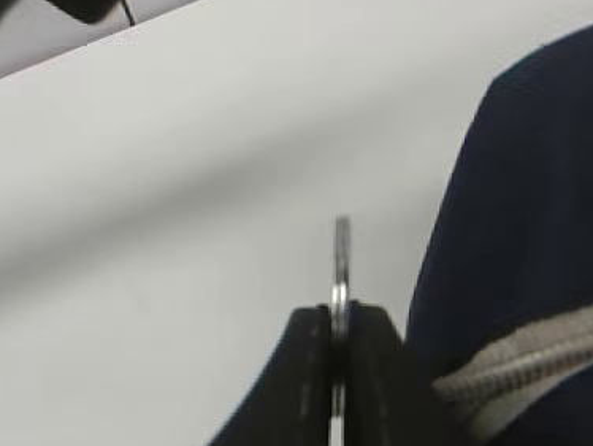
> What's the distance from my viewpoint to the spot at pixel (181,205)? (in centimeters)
52.1 centimeters
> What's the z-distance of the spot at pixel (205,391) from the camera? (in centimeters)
40.3 centimeters
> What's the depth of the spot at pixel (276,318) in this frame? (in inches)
16.8 inches
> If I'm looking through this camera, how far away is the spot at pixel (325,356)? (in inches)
3.9 inches
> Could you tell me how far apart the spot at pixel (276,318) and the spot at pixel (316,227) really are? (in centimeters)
7.2 centimeters
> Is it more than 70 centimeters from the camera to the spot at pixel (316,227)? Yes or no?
no
